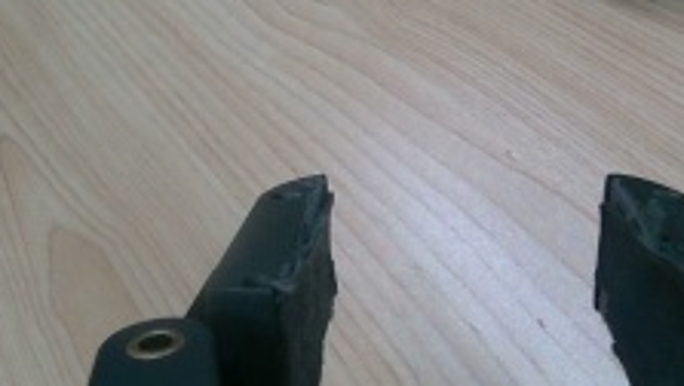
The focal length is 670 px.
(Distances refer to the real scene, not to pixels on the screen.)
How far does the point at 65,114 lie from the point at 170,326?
0.224 metres

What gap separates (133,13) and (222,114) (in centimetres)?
8.1

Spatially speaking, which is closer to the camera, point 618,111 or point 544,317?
point 544,317

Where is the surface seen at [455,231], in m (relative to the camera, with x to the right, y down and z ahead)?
(0.034, 0.011, 0.195)

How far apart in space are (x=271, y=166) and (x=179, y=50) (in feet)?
0.255

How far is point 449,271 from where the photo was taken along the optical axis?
189mm

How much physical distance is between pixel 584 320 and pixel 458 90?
0.090 m

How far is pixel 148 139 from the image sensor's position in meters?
0.253

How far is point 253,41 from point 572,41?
12.1 centimetres

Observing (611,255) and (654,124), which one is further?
(654,124)

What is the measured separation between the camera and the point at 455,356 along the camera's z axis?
0.577 feet

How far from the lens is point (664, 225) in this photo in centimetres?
8.2

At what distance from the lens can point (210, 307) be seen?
74 mm

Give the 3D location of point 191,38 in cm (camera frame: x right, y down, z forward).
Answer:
(-6.0, -6.3, 27.7)

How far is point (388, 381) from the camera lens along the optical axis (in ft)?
0.583

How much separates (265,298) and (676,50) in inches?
7.30

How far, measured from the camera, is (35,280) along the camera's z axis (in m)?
0.233

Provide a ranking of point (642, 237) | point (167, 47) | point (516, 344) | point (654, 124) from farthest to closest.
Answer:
point (167, 47), point (654, 124), point (516, 344), point (642, 237)

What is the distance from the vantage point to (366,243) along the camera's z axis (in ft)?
0.664

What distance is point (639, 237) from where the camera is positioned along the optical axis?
0.270 feet

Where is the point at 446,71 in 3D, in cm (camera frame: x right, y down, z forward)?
(3.6, -4.2, 22.8)

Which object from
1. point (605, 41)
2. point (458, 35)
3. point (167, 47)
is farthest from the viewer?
point (167, 47)
